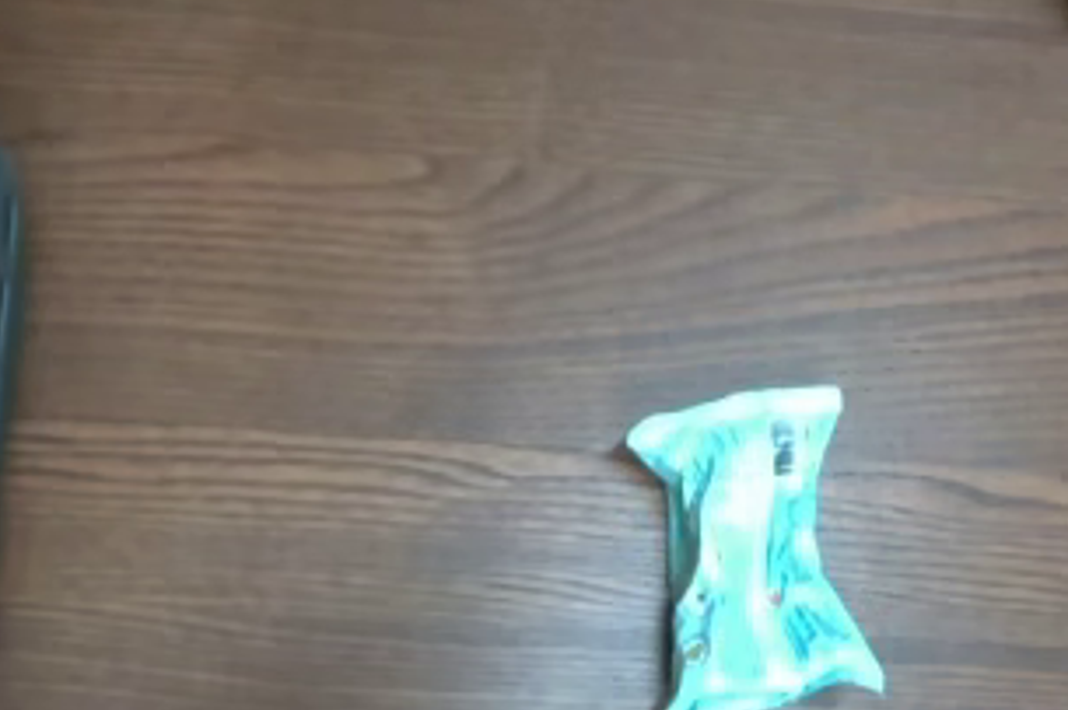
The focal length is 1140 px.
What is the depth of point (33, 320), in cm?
44.4
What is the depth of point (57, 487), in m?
0.432
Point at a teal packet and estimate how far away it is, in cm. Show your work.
Location: (772, 645)
Endpoints: (728, 395), (774, 706)
Size in the image = sqrt((774 - 728)**2 + (706 - 395)**2) = 314 px
Actual size ~ 12.2 cm
Depth = focal length * actual size / size in the image = 1140 * 12.2 / 314 = 44.3 cm
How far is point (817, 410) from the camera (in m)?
0.450
